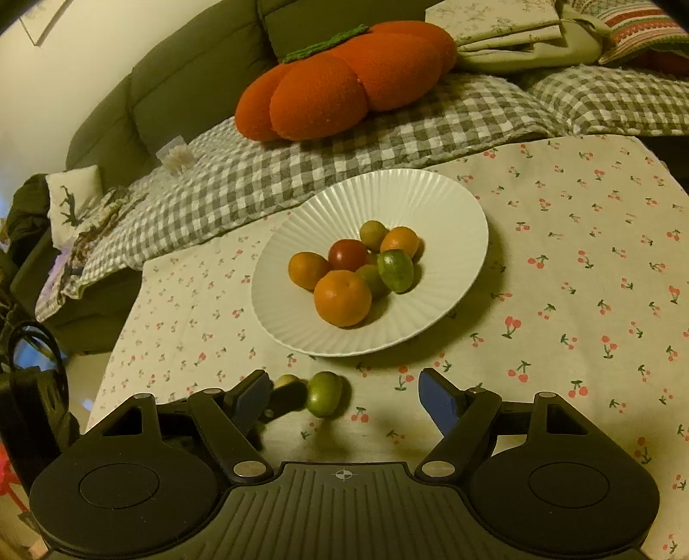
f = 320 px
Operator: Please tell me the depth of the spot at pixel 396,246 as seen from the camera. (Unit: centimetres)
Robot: Approximately 26.2 centimetres
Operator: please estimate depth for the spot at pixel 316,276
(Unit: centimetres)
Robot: Approximately 26.9 centimetres
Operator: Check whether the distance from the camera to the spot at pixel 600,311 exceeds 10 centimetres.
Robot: Yes
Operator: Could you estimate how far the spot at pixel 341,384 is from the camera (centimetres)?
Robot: Approximately 22.9 centimetres
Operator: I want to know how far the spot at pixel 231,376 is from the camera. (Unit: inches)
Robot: Approximately 11.4 inches
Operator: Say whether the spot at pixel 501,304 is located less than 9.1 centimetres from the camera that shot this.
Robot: No
